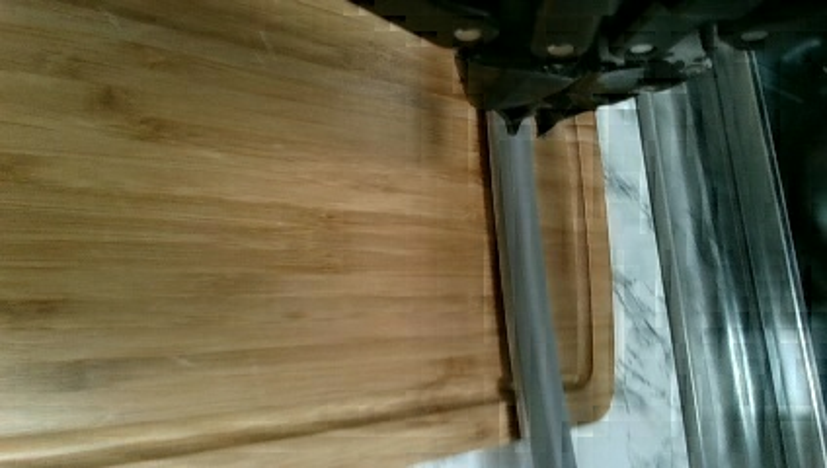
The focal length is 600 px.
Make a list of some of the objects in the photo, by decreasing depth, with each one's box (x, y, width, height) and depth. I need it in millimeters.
wooden cutting board: [534, 113, 80, 310]; 279 mm
wooden cutting board: [0, 0, 513, 466]; 181 mm

